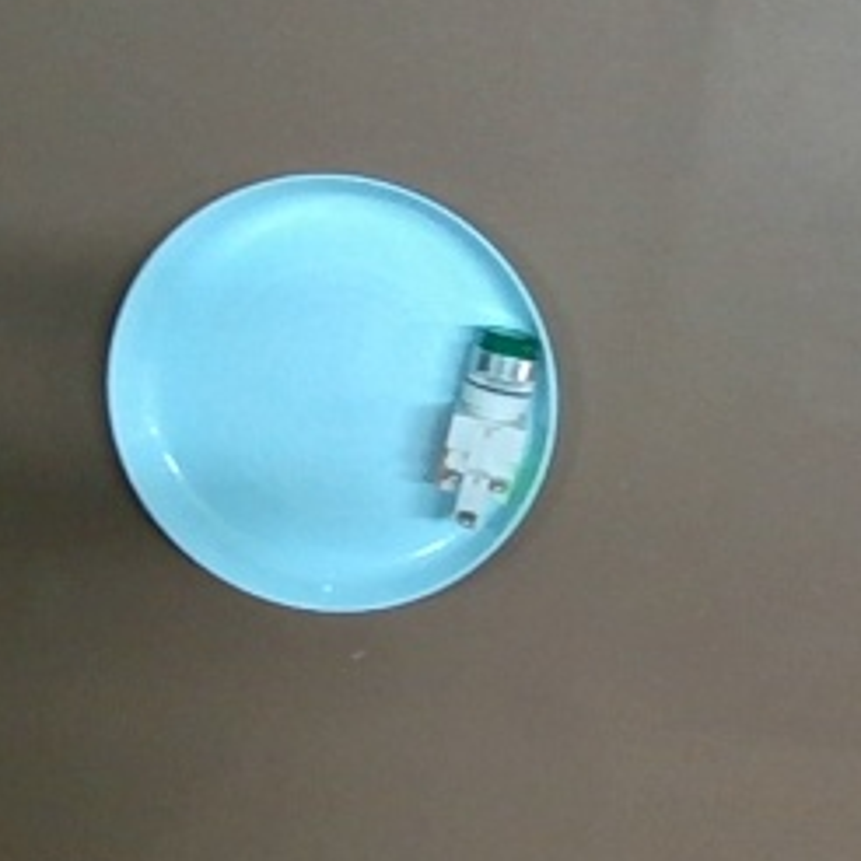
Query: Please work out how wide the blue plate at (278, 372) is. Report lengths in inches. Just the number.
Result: 7.4
